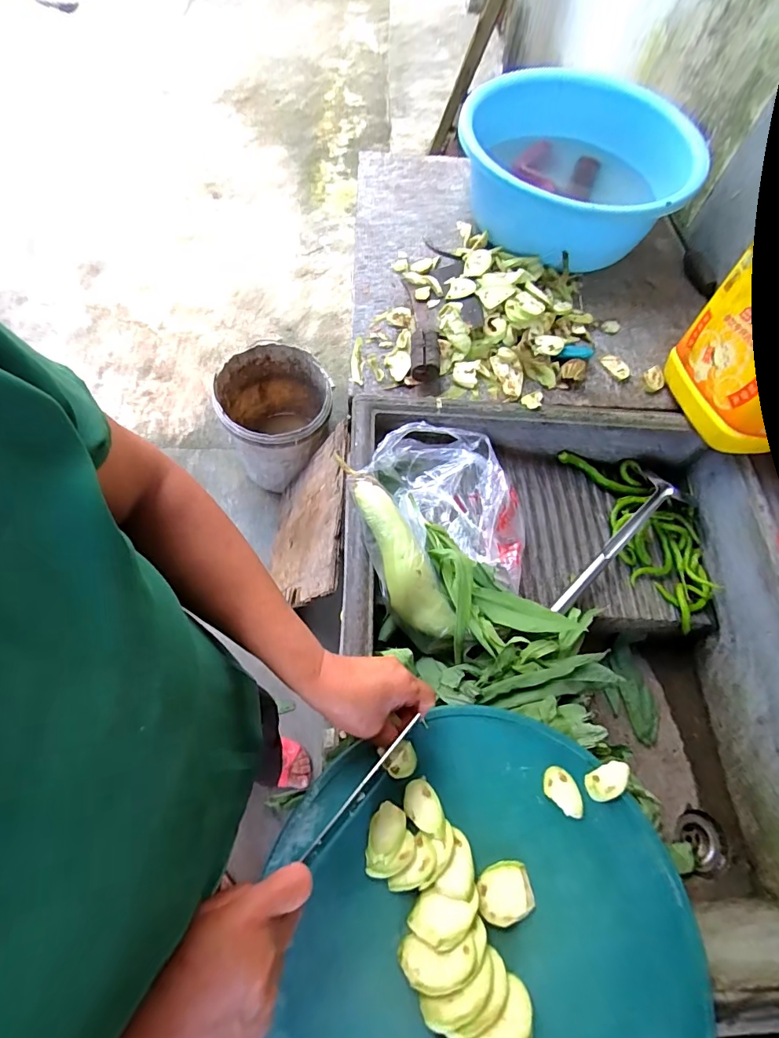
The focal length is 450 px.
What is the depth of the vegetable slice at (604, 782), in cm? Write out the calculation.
Endpoints: (584, 782), (629, 782)
True size ≈ 4.1 cm
Size in the image = 629 - 584 = 45 px
Distance from the camera = focal length * true size / size in the image = 450 * 4.1 / 45 = 41.0 cm
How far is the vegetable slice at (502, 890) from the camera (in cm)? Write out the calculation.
Endpoints: (506, 860), (506, 928)
True size ≈ 5.4 cm
Size in the image = 928 - 860 = 68 px
Distance from the camera = focal length * true size / size in the image = 450 * 5.4 / 68 = 35.7 cm
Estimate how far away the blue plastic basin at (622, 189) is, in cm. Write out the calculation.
Endpoints: (464, 154), (710, 156)
True size ≈ 41.5 cm
Size in the image = sqrt((710 - 464)^2 + (156 - 154)^2) = 246 px
Distance from the camera = focal length * true size / size in the image = 450 * 41.5 / 246 = 75.9 cm
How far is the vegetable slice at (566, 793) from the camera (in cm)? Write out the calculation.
Endpoints: (544, 773), (583, 813)
True size ≈ 5.0 cm
Size in the image = sqrt((583 - 544)^2 + (813 - 773)^2) = 56 px
Distance from the camera = focal length * true size / size in the image = 450 * 5.0 / 56 = 40.2 cm
